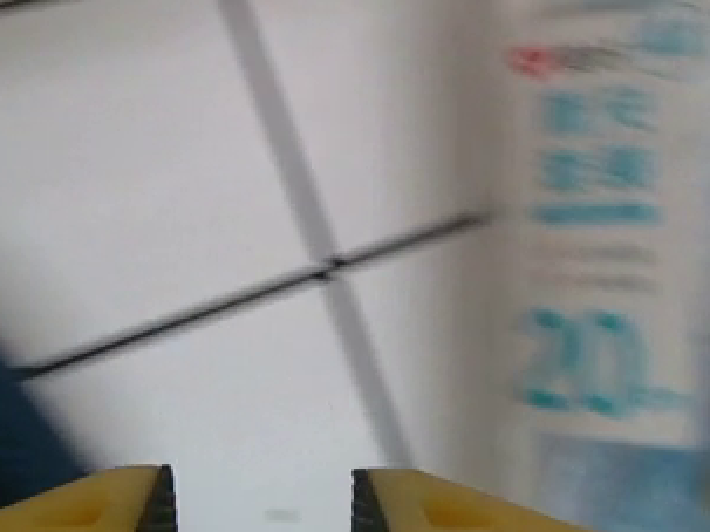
> How far from the surface at (446, 261) is the surface at (631, 460)?
0.078 m
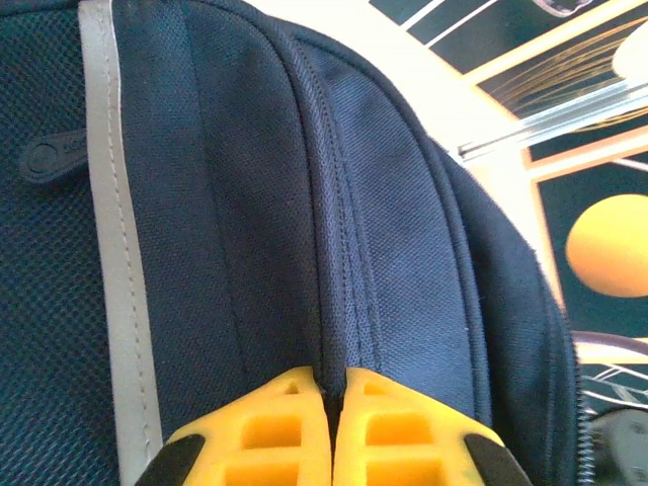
> How far from the surface at (19, 335) is the surface at (409, 38)?
0.518 m
